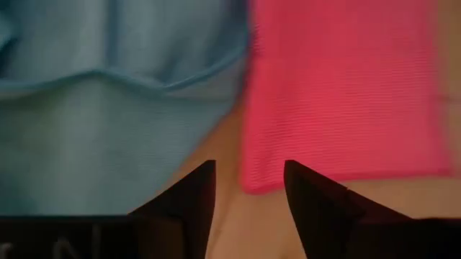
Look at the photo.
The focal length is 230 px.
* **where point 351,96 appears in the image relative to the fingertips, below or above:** above
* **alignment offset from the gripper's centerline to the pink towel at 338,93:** right 6.5cm, then up 2.4cm
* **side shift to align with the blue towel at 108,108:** left 8.3cm
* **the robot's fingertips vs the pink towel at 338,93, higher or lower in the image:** lower
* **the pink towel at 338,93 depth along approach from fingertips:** 6.7cm
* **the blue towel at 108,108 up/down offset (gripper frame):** up 2.2cm
